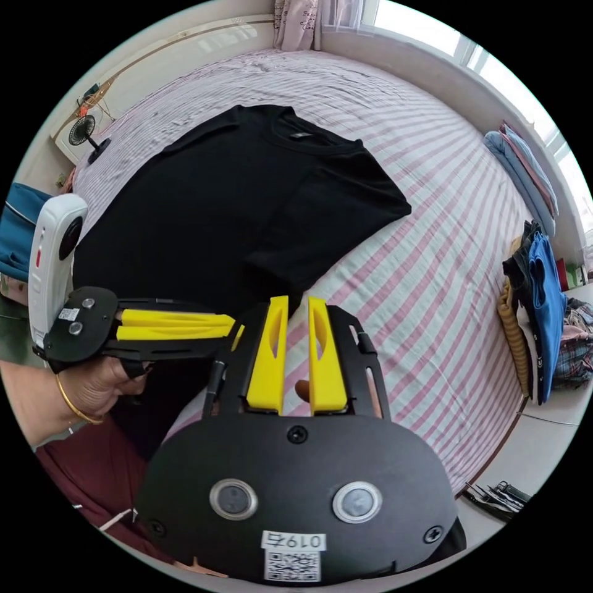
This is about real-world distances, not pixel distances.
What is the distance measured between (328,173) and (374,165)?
0.263ft

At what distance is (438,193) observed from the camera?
0.795 ft

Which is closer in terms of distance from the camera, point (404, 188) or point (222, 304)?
point (222, 304)

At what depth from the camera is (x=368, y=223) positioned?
8.69 inches

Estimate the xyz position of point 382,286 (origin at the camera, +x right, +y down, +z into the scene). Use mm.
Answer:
(111, -18, 214)

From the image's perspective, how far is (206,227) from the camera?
21.9cm

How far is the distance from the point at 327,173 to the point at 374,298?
21.0cm

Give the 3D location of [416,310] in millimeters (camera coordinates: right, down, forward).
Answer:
(165, 14, 209)

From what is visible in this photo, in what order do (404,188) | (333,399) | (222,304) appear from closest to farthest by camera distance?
(333,399) < (222,304) < (404,188)

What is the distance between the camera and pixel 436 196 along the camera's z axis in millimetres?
241

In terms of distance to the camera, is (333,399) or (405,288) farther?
(405,288)

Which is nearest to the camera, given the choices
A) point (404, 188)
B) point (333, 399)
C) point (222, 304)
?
point (333, 399)

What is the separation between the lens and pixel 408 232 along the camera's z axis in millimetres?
227

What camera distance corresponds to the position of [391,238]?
22.5cm

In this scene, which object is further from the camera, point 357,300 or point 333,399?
point 357,300

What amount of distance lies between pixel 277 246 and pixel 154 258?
201 millimetres

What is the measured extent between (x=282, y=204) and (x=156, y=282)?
22.1cm

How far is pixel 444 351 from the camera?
0.199 meters

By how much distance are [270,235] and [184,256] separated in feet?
0.426

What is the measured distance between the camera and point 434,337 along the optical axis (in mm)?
203

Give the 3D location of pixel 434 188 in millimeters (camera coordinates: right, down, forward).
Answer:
(278, -228, 243)

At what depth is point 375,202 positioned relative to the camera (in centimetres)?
22.7

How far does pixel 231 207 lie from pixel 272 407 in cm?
26.0
